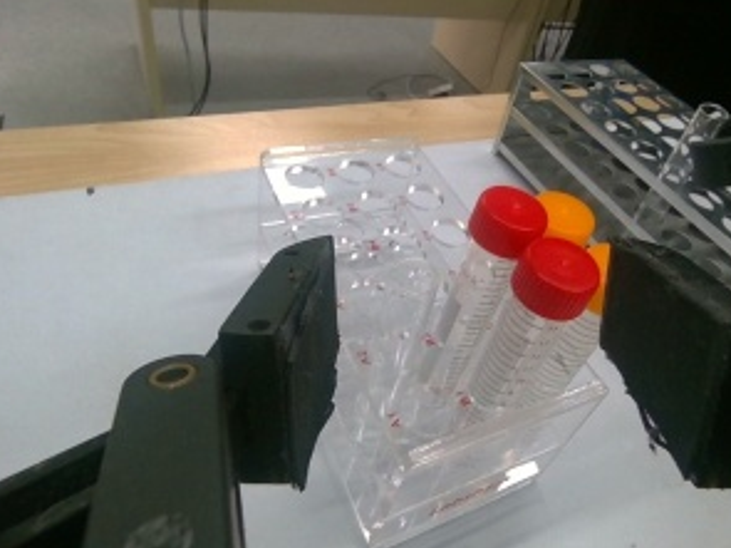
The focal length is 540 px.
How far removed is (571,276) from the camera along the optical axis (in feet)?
0.425

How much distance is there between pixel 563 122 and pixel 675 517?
237 mm

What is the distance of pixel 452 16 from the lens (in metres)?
1.609

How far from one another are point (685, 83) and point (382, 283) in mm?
1336

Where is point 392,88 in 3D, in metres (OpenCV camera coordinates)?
(0.104, -0.687, 1.981)

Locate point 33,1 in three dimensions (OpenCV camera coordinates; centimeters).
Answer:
(-120.0, -99.3, 205.9)

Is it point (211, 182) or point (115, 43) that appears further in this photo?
point (115, 43)

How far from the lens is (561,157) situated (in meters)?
0.344

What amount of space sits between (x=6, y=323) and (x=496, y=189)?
22.3 cm

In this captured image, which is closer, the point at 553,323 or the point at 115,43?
the point at 553,323

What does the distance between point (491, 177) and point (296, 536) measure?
0.276m

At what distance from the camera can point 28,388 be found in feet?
0.757

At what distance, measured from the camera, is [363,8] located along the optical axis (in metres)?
1.498

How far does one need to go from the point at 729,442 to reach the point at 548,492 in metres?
0.172

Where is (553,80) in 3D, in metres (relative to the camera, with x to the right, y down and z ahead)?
(0.126, -0.129, 0.347)

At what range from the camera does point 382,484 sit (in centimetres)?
16.8

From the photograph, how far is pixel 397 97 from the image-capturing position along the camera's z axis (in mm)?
1924

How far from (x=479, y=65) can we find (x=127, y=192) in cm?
189.1

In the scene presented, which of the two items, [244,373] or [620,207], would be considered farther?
[620,207]

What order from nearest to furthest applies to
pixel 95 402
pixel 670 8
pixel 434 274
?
pixel 434 274, pixel 95 402, pixel 670 8

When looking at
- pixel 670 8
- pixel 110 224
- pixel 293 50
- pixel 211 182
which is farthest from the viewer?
pixel 293 50

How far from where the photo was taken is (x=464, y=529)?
20.9 centimetres

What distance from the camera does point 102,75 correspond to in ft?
5.770
